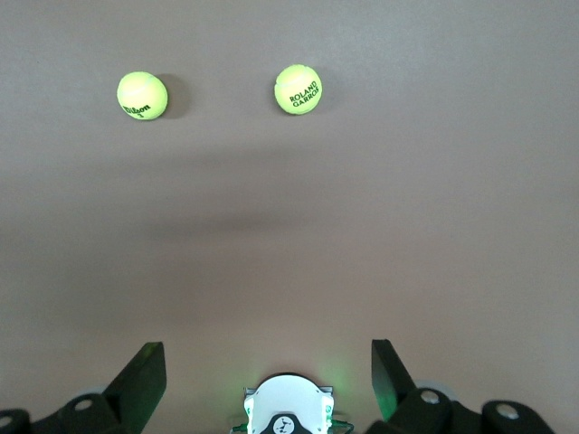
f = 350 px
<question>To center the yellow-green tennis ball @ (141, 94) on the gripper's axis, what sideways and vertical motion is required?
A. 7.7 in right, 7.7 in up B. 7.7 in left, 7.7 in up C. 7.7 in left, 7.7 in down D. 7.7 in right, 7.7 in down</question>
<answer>B</answer>
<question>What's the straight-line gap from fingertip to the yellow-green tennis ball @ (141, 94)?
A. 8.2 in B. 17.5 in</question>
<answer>B</answer>
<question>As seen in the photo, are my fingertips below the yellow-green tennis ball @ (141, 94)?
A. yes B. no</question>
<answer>A</answer>
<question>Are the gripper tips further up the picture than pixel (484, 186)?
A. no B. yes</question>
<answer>A</answer>
